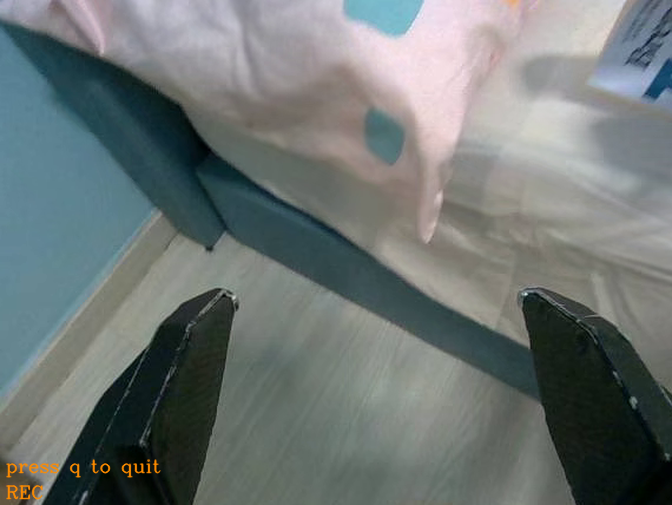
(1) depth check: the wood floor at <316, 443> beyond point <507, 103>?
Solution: Yep.
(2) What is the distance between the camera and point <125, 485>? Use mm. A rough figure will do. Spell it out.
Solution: Sixty-seven millimetres.
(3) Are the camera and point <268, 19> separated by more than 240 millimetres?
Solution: Yep.
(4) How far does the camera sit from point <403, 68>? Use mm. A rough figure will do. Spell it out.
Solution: Two hundred ninety-eight millimetres.
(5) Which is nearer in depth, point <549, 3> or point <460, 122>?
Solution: Point <460, 122>.
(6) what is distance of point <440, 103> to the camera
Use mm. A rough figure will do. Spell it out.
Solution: Three hundred five millimetres.
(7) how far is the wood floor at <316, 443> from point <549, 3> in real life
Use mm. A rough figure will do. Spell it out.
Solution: Five hundred sixty-eight millimetres.
